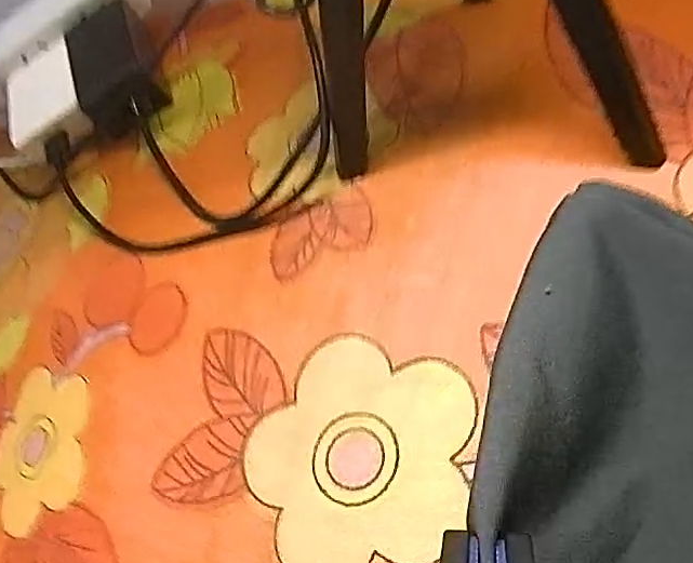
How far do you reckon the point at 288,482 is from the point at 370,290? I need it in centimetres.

7 centimetres

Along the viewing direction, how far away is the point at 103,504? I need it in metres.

0.23 metres

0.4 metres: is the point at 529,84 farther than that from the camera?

nope

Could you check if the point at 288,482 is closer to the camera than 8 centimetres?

nope

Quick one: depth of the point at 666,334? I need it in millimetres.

152 millimetres

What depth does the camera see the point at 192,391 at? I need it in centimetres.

24 centimetres

